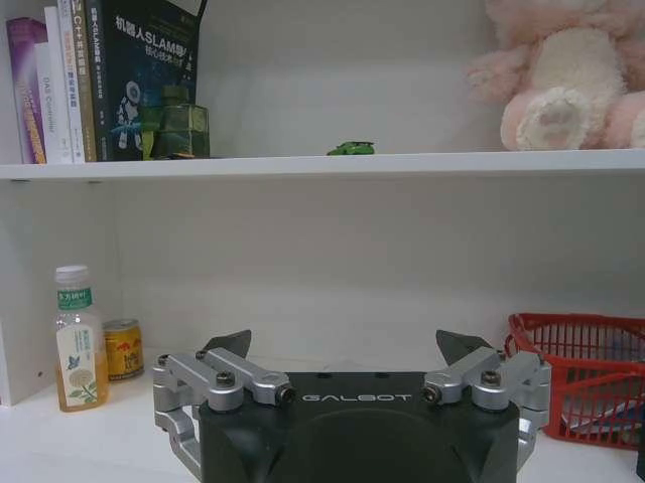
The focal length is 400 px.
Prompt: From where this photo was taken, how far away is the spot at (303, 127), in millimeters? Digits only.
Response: 664

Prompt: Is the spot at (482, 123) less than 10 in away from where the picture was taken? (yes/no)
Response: no

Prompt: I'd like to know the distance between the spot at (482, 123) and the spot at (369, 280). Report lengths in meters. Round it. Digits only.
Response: 0.31

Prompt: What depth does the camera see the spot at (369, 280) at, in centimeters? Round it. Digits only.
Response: 68

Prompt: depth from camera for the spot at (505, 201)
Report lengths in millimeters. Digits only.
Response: 611

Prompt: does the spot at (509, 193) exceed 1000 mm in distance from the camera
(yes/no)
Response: no

